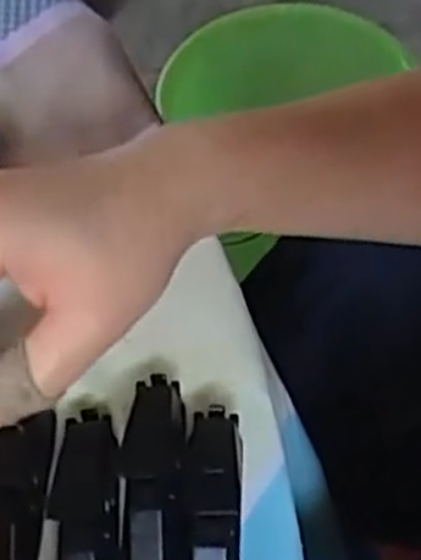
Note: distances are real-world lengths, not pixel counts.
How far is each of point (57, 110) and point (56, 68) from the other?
0.88 inches

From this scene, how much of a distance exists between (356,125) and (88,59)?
13.6cm

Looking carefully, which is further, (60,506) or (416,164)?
(416,164)

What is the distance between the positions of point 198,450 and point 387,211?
12.9 centimetres

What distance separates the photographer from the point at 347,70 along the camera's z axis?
145.2 cm

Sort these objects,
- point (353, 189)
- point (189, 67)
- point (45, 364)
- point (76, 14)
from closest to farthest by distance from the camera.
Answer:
point (45, 364)
point (353, 189)
point (76, 14)
point (189, 67)

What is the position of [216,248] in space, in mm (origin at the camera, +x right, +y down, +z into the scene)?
(3, -11, 340)

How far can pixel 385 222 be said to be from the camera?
0.373 meters

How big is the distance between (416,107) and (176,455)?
17.2 cm

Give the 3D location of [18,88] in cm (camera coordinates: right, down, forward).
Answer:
(-8.4, -8.3, 42.2)

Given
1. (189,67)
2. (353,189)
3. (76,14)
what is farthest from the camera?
(189,67)

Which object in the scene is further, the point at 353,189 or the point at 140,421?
the point at 353,189

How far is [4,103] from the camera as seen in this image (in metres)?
0.419

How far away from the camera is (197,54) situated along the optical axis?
1.216 metres

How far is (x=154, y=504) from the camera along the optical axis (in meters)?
0.291

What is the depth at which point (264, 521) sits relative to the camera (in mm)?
301

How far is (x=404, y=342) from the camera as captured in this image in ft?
1.468

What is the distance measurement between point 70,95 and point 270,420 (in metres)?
0.179

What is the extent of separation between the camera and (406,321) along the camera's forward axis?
44.3 centimetres

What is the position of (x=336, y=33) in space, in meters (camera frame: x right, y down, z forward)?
(0.189, -0.364, 1.387)

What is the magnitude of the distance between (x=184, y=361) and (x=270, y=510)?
0.067m

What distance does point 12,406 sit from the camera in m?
0.293

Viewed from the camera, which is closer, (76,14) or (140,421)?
(140,421)
